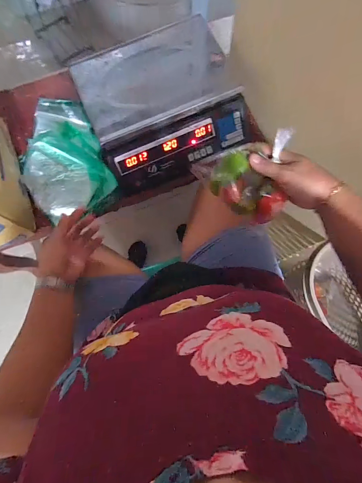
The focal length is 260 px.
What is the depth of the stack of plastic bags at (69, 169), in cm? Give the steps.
Endpoints: (42, 98), (94, 213)
Real size ≈ 30.1 cm
Apparent size = sqrt((94 - 42)^2 + (213 - 98)^2) = 126 px
Depth = focal length * real size / apparent size = 260 * 30.1 / 126 = 62.1 cm
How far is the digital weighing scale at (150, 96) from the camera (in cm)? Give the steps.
Endpoints: (100, 142), (240, 87)
Real size ≈ 35.5 cm
Apparent size = sqrt((240 - 100)^2 + (142 - 87)^2) = 150 px
Depth = focal length * real size / apparent size = 260 * 35.5 / 150 = 61.5 cm
